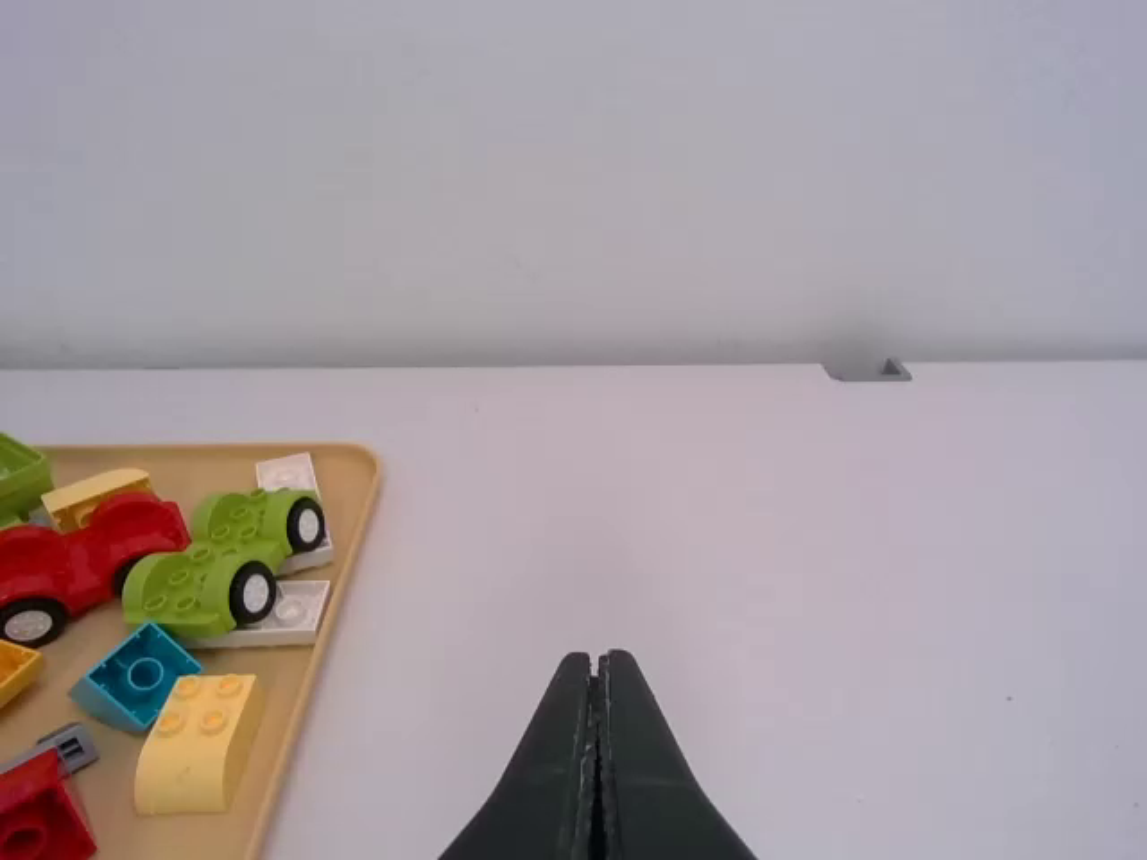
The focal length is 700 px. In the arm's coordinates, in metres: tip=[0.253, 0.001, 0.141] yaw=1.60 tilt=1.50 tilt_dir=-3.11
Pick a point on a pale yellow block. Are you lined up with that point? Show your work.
Pale yellow block: pixel (196, 746)
Where the gripper would land if lowered straight down: below the picture
Error right in the picture: about -0.149 m
Error up in the picture: about 0.102 m
Picture right, in the arm's axes = (cos(yaw), sin(yaw)) = (cos(1.60), sin(1.60)) = (-0.029, 1.000)
Picture up, in the arm's axes = (-sin(yaw), cos(yaw)) = (-1.000, -0.029)
Move = error right * picture right + error up * picture up = -0.149 * (-0.029, 1.000) + 0.102 * (-1.000, -0.029) = (-0.098, -0.152) m
Target = tip + move = (0.253, 0.001) + (-0.098, -0.152) = (0.155, -0.151) m
Length of the move = sqrt((-0.098)^2 + (-0.152)^2) = 0.181 m
Lined up (within 0.02 m)? 0.181 >= 0.02, so no
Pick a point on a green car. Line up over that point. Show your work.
Green car: pixel (214, 570)
Where the gripper would land if lowered straight down: below the picture
Error right in the picture: about -0.167 m
Error up in the picture: about 0.172 m
Picture right, in the arm's axes = (cos(yaw), sin(yaw)) = (cos(1.60), sin(1.60)) = (-0.029, 1.000)
Picture up, in the arm's axes = (-sin(yaw), cos(yaw)) = (-1.000, -0.029)
Move = error right * picture right + error up * picture up = -0.167 * (-0.029, 1.000) + 0.172 * (-1.000, -0.029) = (-0.167, -0.172) m
Target = tip + move = (0.253, 0.001) + (-0.167, -0.172) = (0.086, -0.171) m
Length of the move = sqrt((-0.167)^2 + (-0.172)^2) = 0.240 m
Lined up to begin with (within 0.02 m)? 0.240 >= 0.02, so no
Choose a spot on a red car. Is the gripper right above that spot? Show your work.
Red car: pixel (79, 561)
Where the gripper would land if lowered straight down: below the picture
Error right in the picture: about -0.250 m
Error up in the picture: about 0.197 m
Picture right, in the arm's axes = (cos(yaw), sin(yaw)) = (cos(1.60), sin(1.60)) = (-0.029, 1.000)
Picture up, in the arm's axes = (-sin(yaw), cos(yaw)) = (-1.000, -0.029)
Move = error right * picture right + error up * picture up = -0.250 * (-0.029, 1.000) + 0.197 * (-1.000, -0.029) = (-0.190, -0.256) m
Target = tip + move = (0.253, 0.001) + (-0.190, -0.256) = (0.063, -0.255) m
Length of the move = sqrt((-0.190)^2 + (-0.256)^2) = 0.319 m
Lined up (within 0.02 m)? 0.319 >= 0.02, so no
